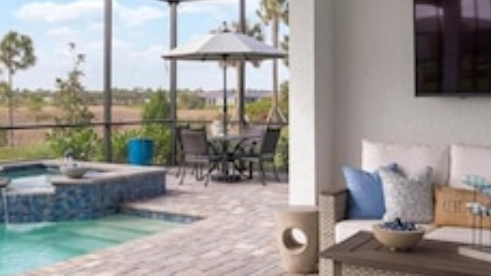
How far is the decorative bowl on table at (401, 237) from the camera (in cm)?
317.8
